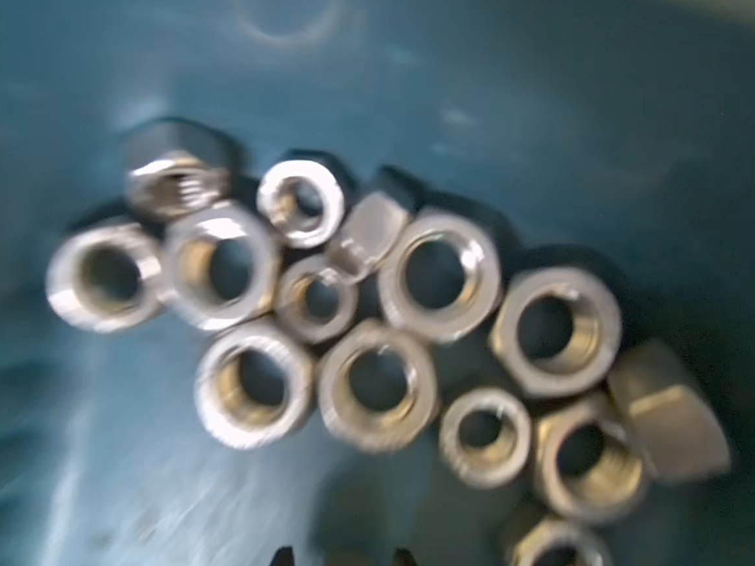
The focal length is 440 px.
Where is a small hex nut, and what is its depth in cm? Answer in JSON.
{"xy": [180, 159], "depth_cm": 8.9}
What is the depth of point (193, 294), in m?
0.10
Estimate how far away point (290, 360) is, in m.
0.10
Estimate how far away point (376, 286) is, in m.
0.10
